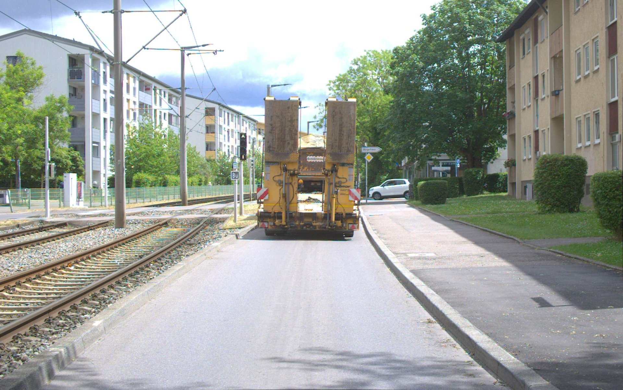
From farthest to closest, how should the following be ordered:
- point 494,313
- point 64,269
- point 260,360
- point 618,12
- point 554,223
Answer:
point 618,12 > point 554,223 > point 64,269 > point 494,313 > point 260,360

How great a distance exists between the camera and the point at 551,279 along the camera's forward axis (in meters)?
14.8

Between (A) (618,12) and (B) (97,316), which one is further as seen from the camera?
(A) (618,12)

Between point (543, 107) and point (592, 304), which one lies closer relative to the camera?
point (592, 304)

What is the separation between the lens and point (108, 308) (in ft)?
41.5

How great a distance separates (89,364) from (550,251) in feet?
43.0

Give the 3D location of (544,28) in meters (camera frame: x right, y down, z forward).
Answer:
(12.12, -8.30, 57.29)

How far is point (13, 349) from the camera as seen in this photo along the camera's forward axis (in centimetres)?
1026

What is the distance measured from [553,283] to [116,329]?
20.3 ft

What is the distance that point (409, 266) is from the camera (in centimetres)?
1764

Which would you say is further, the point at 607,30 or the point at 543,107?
the point at 543,107

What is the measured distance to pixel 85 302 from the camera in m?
13.9

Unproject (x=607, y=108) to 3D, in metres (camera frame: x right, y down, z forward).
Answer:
(11.20, -3.09, 41.75)

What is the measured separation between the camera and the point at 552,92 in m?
54.6

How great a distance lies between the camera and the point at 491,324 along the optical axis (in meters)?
10.8

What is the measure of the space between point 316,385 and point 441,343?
2.49 m

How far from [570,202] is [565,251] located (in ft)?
46.6

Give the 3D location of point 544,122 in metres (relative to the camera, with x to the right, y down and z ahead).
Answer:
(12.12, -3.53, 57.28)

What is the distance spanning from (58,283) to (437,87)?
178ft

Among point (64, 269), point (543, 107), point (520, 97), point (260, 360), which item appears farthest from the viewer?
point (520, 97)

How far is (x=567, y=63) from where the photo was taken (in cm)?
5057

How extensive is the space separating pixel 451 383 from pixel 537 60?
52.7m

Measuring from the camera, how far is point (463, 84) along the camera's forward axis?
2674 inches
